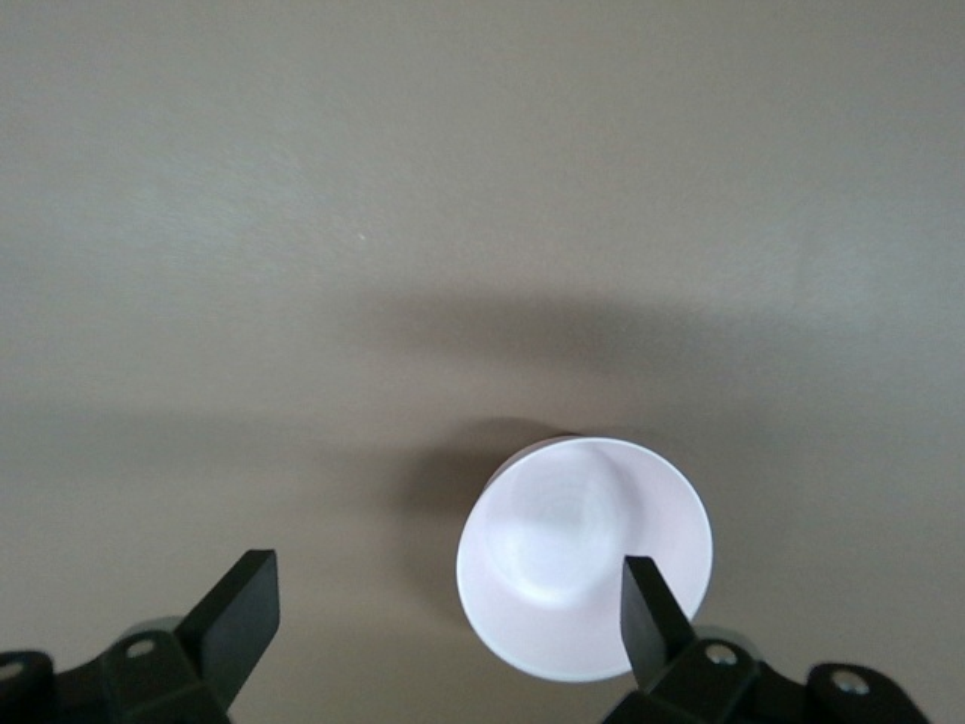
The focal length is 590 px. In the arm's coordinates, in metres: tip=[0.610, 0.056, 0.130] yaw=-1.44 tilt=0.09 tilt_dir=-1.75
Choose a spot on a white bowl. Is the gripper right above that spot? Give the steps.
White bowl: at (575, 504)
Where the gripper would land: (443, 460)
Offset right in the picture ≈ 0.065 m
Offset up in the picture ≈ -0.022 m
Picture right, in the arm's axes = (cos(yaw), sin(yaw)) = (cos(-1.44), sin(-1.44)) = (0.130, -0.991)
Picture up, in the arm's axes = (-sin(yaw), cos(yaw)) = (0.991, 0.130)
Move = offset right · picture right + offset up · picture up = 0.065 · (0.130, -0.991) + (-0.022) · (0.991, 0.130) = (-0.013, -0.067) m
Goal = tip + move = (0.610, 0.056) + (-0.013, -0.067) = (0.597, -0.011) m
Distance to move = √((-0.013)² + (-0.067)²) = 0.068 m
Lined up (within 0.02 m)? 0.068 ≥ 0.02, so no
